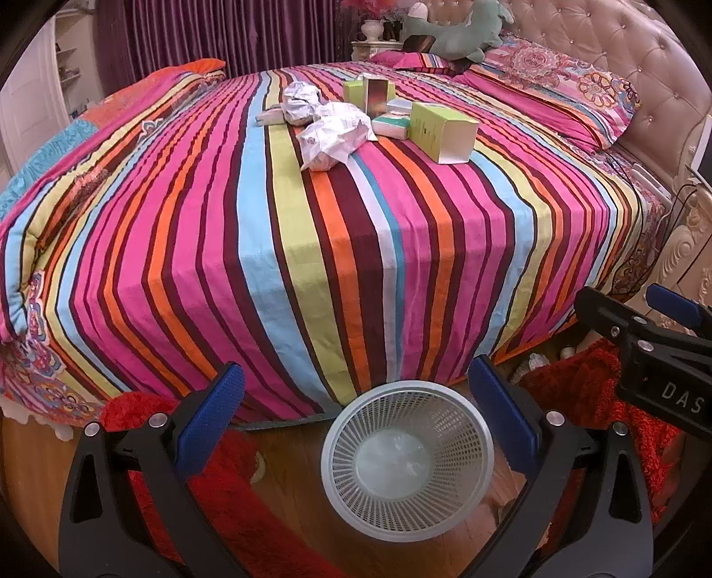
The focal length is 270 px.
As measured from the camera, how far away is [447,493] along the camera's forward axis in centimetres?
35.4

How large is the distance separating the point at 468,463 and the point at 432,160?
0.453 metres

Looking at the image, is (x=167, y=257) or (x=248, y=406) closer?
(x=167, y=257)

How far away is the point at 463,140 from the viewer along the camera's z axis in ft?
0.866

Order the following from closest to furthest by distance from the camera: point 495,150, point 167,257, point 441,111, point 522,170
point 167,257, point 441,111, point 522,170, point 495,150

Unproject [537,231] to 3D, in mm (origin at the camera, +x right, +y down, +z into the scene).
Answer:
(209, -66, 260)

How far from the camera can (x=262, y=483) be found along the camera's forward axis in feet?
1.549

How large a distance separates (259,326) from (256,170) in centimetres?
17.6

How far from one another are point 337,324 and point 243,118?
0.458 metres

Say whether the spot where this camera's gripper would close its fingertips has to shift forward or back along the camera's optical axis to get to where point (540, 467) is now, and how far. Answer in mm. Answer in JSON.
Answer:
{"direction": "back", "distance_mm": 85}

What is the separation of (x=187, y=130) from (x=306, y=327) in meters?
0.523

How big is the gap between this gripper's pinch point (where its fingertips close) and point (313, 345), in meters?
0.159

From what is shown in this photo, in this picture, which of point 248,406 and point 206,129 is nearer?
point 248,406

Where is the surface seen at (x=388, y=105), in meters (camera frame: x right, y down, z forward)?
(0.050, -0.285, 0.355)

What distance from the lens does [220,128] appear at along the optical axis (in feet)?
1.320

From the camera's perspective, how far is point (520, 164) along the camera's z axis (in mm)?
308

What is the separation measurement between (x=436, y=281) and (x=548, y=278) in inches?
8.00

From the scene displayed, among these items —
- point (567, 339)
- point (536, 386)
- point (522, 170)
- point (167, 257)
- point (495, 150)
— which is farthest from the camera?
point (567, 339)

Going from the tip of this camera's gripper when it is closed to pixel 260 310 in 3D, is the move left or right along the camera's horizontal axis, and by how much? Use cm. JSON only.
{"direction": "left", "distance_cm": 8.6}

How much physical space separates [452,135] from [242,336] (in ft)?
1.009

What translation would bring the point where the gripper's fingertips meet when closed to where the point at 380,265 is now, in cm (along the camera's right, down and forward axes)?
(2.2, -5.6, 10.7)

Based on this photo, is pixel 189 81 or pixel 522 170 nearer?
pixel 522 170

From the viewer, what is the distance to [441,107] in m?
0.277

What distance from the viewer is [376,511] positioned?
34.5 cm

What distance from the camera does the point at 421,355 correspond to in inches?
13.84

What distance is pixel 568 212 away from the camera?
0.264m

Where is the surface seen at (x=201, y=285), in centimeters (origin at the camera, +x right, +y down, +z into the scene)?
(-13.3, -0.3, 21.0)
